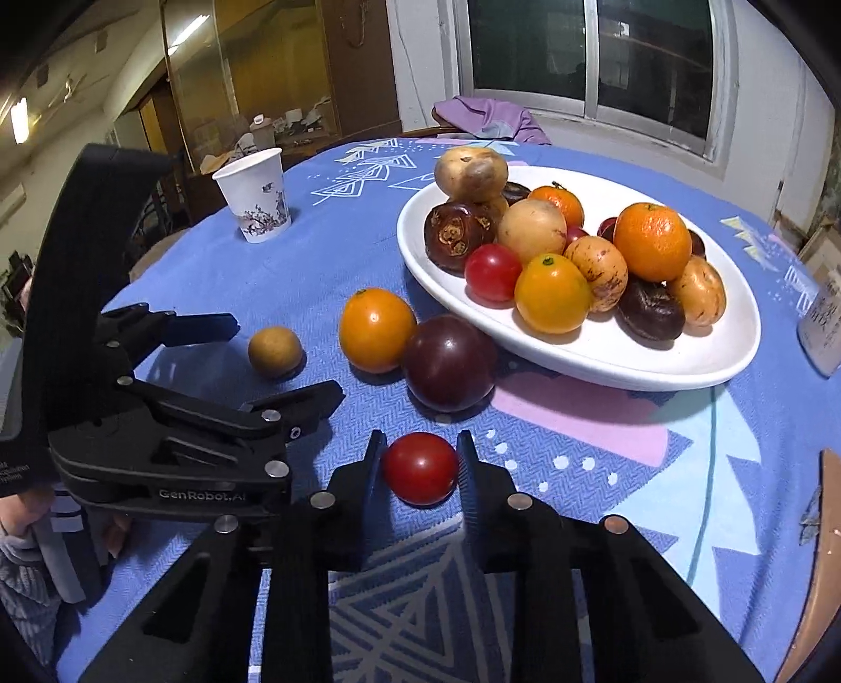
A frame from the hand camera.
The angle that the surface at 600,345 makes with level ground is 2 deg.
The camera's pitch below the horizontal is 47 deg.
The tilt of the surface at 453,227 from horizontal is 49 deg.
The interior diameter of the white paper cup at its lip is 6.4 cm.
